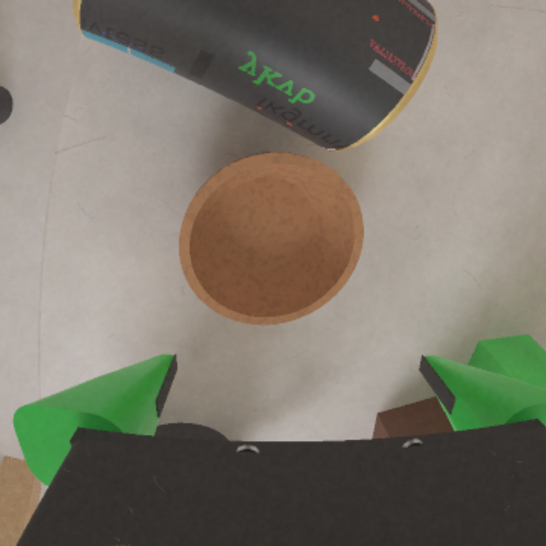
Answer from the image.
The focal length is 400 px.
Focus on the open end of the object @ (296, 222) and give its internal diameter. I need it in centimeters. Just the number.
7.6

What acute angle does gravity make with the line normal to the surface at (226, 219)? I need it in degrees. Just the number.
0

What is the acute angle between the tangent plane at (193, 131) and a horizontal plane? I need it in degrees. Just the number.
0

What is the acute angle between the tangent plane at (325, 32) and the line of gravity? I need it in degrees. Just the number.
81

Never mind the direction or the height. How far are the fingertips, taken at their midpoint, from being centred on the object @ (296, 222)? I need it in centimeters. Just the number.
1.4

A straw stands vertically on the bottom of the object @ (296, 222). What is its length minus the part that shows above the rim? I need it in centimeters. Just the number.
2.5

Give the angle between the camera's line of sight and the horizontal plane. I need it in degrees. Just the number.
59

